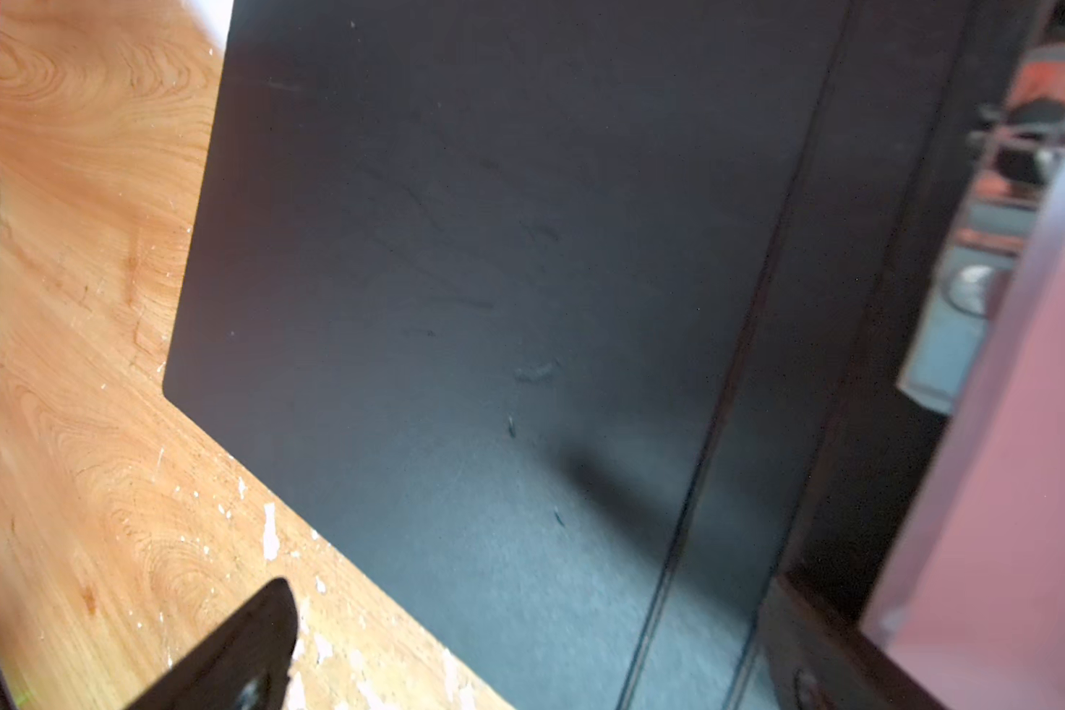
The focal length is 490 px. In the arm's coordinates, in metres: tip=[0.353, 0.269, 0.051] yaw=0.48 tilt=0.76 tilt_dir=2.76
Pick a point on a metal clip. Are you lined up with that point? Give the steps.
Metal clip: pixel (981, 280)
Spot straight below the gripper: (591, 549)
Offset right in the picture ≈ 0.075 m
Offset up in the picture ≈ 0.056 m
Picture right, in the arm's axes = (cos(yaw), sin(yaw)) = (cos(0.48), sin(0.48)) = (0.887, 0.462)
Picture up, in the arm's axes = (-sin(yaw), cos(yaw)) = (-0.462, 0.887)
Move = offset right * picture right + offset up * picture up = 0.075 * (0.887, 0.462) + 0.056 * (-0.462, 0.887) = (0.041, 0.084) m
Target = tip + move = (0.353, 0.269) + (0.041, 0.084) = (0.394, 0.353) m
Distance to move = sqrt(0.041^2 + 0.084^2) = 0.093 m
Lined up (within 0.02 m)? 0.093 >= 0.02, so no
